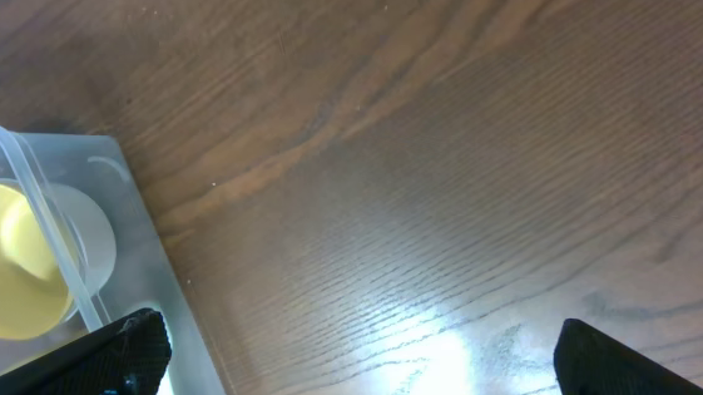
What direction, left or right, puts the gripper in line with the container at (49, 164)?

left

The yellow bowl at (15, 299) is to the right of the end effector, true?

no

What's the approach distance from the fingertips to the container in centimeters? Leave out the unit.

17.5

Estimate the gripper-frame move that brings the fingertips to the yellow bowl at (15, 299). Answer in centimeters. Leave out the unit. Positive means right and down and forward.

[-26.1, 12.6, 17.4]

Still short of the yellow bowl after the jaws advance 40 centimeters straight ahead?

no

